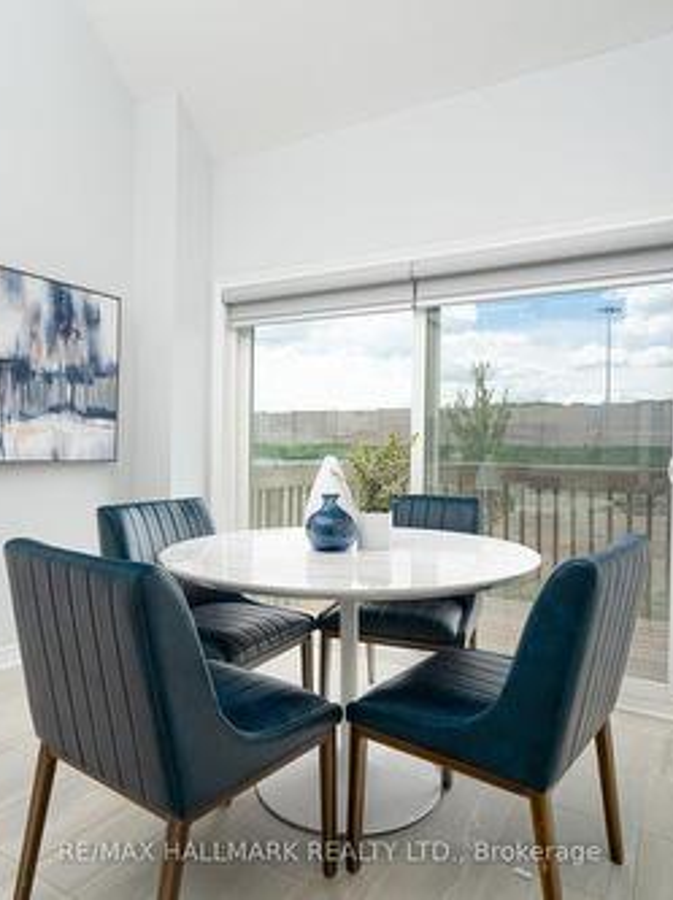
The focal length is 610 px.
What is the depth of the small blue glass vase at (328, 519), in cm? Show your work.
Opposite edges: (331, 493), (331, 552)
Real size: about 17.5 cm
Apparent size = 552 - 493 = 59 px
Depth = focal length * real size / apparent size = 610 * 17.5 / 59 = 180.9 cm
